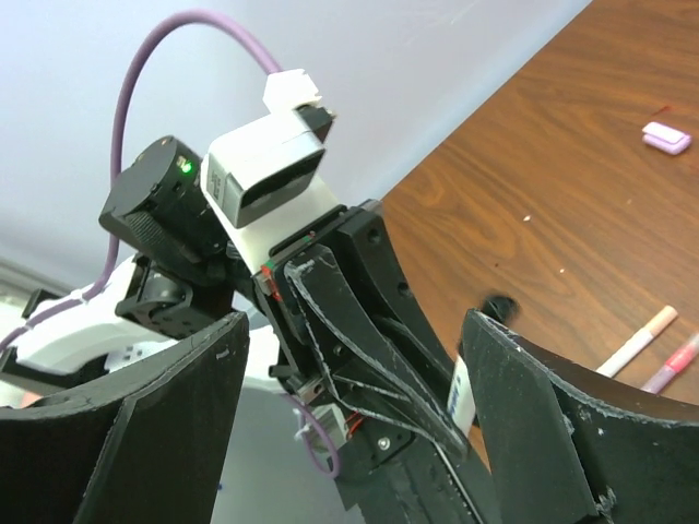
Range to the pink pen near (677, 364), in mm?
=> About 365 mm.
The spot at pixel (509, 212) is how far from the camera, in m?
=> The depth is 0.548 m.
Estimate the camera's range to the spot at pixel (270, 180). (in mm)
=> Somewhere near 163 mm.
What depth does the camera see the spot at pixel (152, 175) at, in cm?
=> The spot at pixel (152, 175) sits about 22.5 cm away.
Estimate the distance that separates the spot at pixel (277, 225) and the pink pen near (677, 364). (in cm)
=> Roughly 36.7 cm.
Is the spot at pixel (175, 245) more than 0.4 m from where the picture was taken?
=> No
